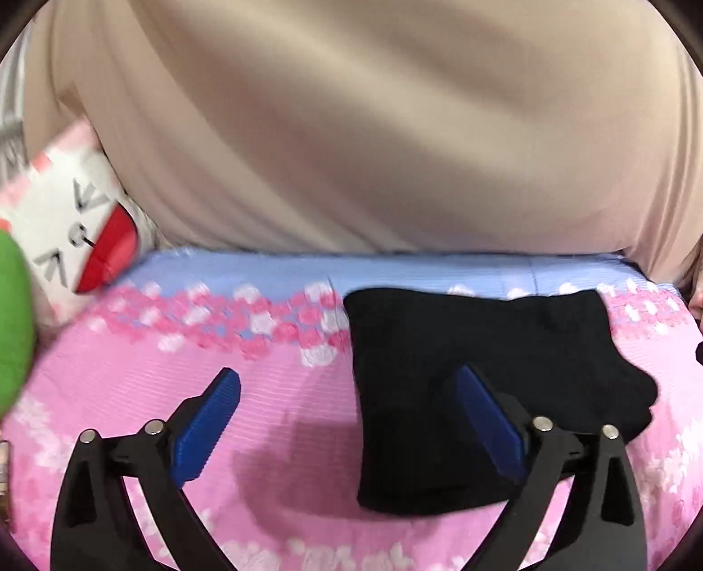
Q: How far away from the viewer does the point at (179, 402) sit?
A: 9.1 in
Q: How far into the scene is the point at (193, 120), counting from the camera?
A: 10.9 in
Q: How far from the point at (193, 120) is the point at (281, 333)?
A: 12.1 in
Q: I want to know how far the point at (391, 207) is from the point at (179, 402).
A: 13.3 in
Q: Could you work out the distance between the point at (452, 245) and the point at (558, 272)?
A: 8.3 in
